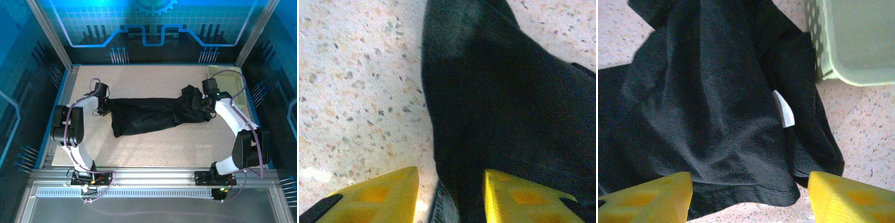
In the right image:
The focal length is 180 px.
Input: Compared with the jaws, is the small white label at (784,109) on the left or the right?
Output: Right, no doubt.
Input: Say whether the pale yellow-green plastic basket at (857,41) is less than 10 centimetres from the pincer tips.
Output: no
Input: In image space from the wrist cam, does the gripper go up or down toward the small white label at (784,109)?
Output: That's a move up.
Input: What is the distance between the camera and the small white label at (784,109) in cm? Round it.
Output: It's roughly 14 centimetres from the lens.
